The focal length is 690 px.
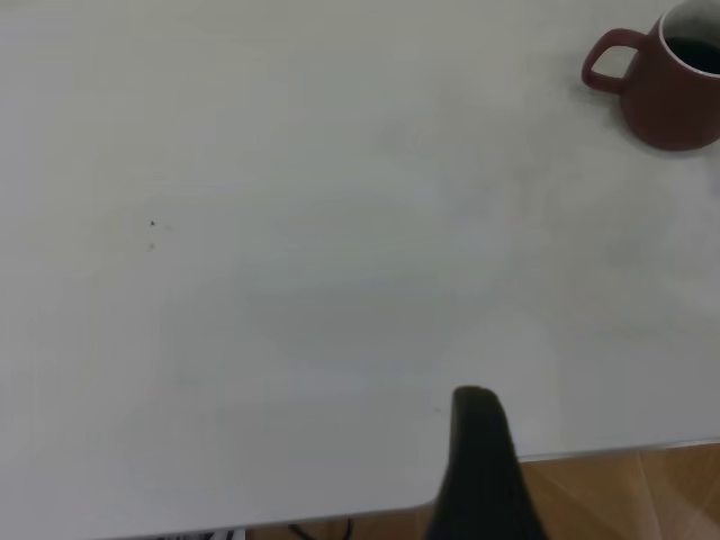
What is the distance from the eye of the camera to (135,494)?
457mm

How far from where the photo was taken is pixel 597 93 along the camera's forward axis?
59.2 cm

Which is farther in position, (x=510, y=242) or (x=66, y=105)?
(x=66, y=105)

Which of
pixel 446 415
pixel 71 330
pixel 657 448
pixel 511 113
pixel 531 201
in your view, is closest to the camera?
pixel 446 415

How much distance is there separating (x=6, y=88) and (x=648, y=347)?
573 millimetres

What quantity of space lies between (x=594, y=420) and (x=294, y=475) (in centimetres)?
20.6

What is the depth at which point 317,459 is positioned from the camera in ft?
1.521

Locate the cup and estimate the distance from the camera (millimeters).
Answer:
[669, 96], 514 millimeters

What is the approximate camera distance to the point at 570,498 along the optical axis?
118.9 cm

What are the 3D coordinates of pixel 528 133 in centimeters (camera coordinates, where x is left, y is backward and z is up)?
(-13.4, -57.6, 12.1)

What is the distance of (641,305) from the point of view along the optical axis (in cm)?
50.6

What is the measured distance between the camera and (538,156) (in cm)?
56.6

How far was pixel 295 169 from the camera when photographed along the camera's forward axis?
0.567 metres

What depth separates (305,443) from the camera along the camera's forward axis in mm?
468

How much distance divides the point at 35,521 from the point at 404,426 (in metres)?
0.248

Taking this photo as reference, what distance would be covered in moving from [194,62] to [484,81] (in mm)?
258

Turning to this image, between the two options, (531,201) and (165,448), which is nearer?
(165,448)

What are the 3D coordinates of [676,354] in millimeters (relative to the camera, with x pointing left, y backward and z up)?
(-217, -489, -54)
